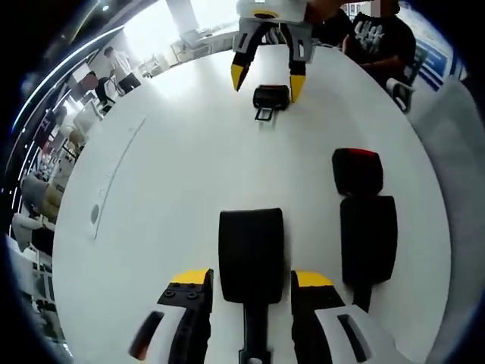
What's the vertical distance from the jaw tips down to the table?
18 mm

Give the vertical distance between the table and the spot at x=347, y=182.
21 mm

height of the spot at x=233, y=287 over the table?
35 mm

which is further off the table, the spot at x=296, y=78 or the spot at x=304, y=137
the spot at x=296, y=78

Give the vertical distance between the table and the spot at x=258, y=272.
37 mm

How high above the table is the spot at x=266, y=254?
39 mm

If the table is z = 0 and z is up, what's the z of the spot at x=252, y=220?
41 mm

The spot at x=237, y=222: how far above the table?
41 mm

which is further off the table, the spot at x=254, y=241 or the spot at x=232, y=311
the spot at x=254, y=241

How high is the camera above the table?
146 mm

